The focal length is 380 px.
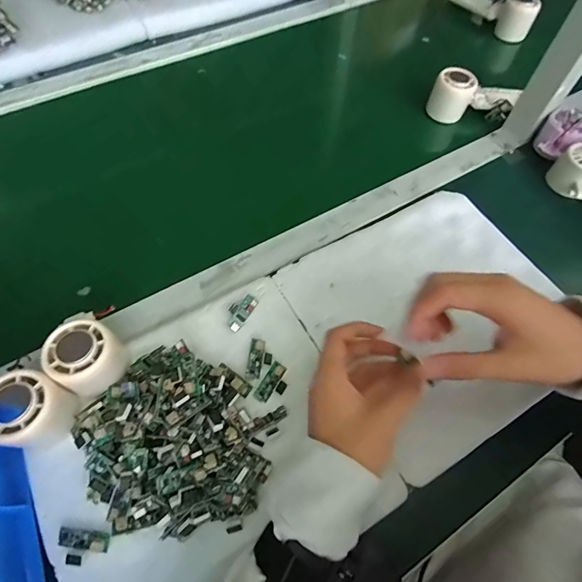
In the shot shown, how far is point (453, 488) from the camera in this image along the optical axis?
0.448 m

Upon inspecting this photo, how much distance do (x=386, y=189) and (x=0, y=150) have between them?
2.214ft

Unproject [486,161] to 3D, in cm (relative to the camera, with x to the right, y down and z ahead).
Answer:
(26.8, -17.8, 51.9)

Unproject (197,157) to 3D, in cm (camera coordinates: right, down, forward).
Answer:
(-20.5, -29.4, 83.1)

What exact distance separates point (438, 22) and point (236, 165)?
490 mm

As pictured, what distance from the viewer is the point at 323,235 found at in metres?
0.459

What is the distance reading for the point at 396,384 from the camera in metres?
0.310

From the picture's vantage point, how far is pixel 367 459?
258 millimetres

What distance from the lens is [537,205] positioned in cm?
54.1

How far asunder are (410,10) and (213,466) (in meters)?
1.016

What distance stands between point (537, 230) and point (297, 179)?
468mm

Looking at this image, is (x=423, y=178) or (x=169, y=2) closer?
(x=423, y=178)

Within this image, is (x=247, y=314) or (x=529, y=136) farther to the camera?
(x=529, y=136)

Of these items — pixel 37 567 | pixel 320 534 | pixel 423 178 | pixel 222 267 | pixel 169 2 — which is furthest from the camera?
pixel 169 2

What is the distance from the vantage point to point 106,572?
28.6cm

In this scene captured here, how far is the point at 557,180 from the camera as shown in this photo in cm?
49.5

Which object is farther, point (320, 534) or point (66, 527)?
point (66, 527)

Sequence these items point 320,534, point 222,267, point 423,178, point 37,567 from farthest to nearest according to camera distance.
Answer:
point 423,178 → point 222,267 → point 37,567 → point 320,534

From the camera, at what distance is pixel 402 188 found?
0.502 meters

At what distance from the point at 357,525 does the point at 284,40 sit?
75.3 cm

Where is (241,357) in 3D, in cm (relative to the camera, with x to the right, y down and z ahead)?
(-4.8, 6.5, 36.6)

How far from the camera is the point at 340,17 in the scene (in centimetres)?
72.0

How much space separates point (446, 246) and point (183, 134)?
61.9cm
